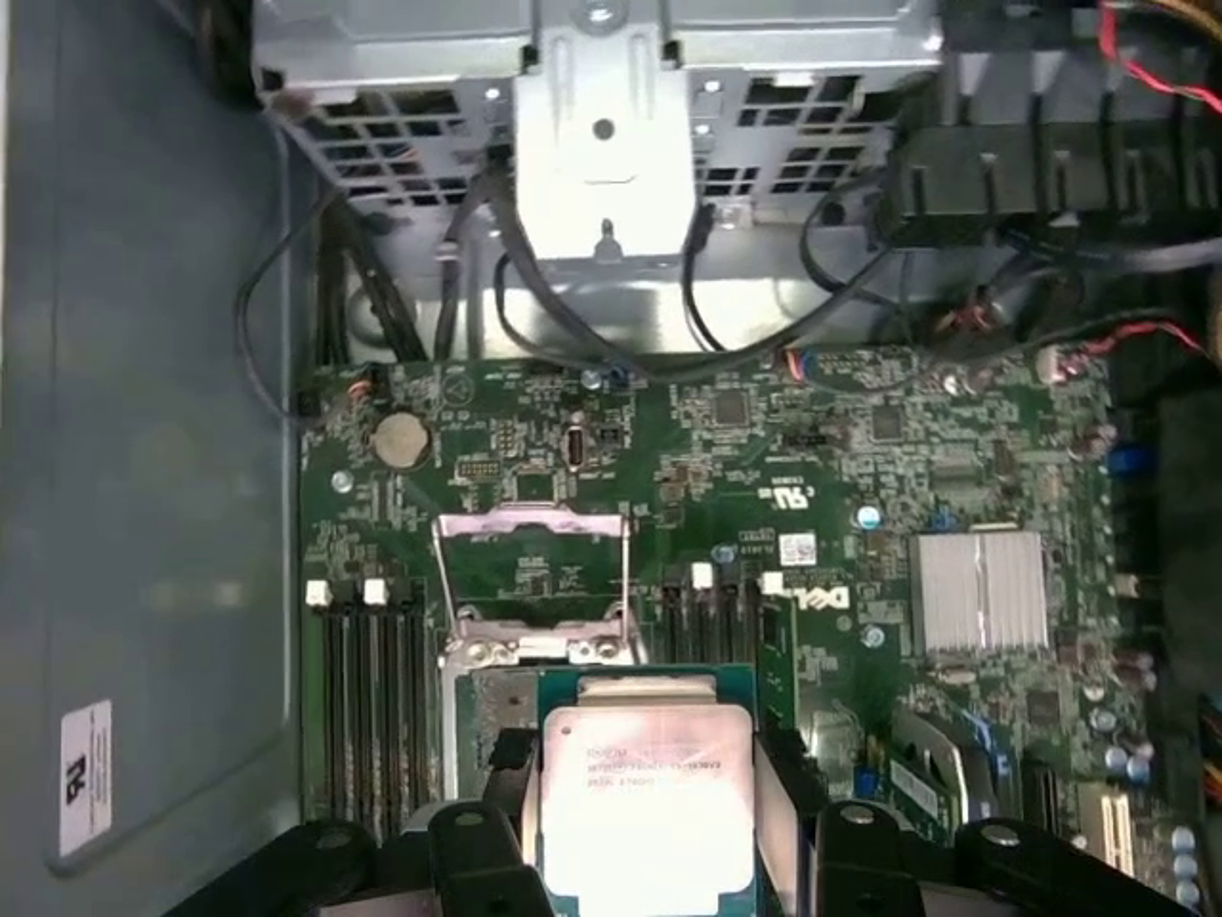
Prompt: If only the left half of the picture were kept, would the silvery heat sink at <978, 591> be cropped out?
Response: yes

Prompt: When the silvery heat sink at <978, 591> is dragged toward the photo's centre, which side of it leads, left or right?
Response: left

